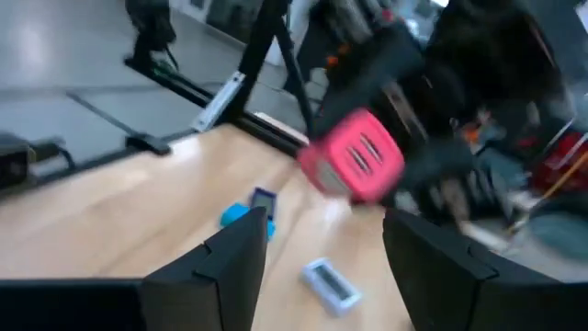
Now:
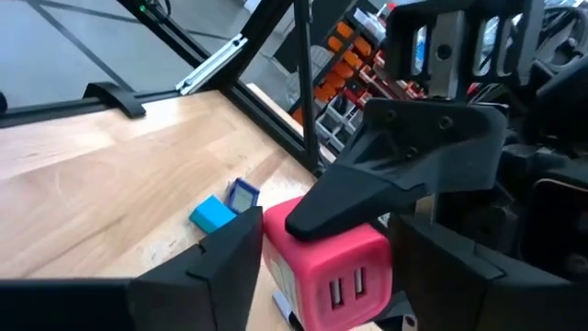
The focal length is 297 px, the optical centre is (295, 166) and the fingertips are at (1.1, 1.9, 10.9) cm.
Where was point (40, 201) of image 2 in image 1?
[104, 223]
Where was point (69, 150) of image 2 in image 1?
[117, 186]
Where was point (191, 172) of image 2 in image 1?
[217, 188]
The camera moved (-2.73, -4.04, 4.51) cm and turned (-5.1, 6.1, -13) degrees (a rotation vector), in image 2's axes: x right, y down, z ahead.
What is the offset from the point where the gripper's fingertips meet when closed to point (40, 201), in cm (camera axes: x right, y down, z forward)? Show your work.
In image 1: (104, 223)
Lens distortion: small
With the camera's turn undone = (104, 223) rotated by (5.1, -6.1, 13) degrees = (52, 148)
Shift in y = 148 - 201 = -53 px
Pixels from centre = 148 - 166 = -18 px
Depth = (focal length × move down - pixels from centre × move ahead) / shift = (297 × (-4.04) - (-18) × 4.51) / (-53) = (-1199.88 - (-81.18)) / (-53) = -1118.7 / (-53) = 21.1 cm
Right of the camera ≈ -18.3 cm
Down from the camera ≈ 2.5 cm
From the fingertips = (right, down, depth) - fingertips = (-18.3, 2.5, 21.1) - (1.1, 1.9, 10.9) = (-19.4, 0.6, 10.2) cm
Would the fingertips close on that exact spot? no
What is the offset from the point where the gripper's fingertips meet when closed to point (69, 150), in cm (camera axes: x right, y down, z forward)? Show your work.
In image 1: (117, 186)
Lens distortion: small
With the camera's turn undone = (117, 186) rotated by (5.1, -6.1, 13) degrees = (73, 113)
Shift in y = 113 - 150 = -37 px
Pixels from centre = 113 - 166 = -53 px
Depth = (focal length × move down - pixels from centre × move ahead) / shift = (297 × (-4.04) - (-53) × 4.51) / (-37) = (-1199.88 - (-239.03)) / (-37) = -960.85 / (-37) = 26.0 cm
Right of the camera ≈ -20.0 cm
Down from the camera ≈ -1.4 cm
From the fingertips = (right, down, depth) - fingertips = (-20.0, -1.4, 26.0) - (1.1, 1.9, 10.9) = (-21.1, -3.3, 15.1) cm
Would the fingertips close on that exact spot? no
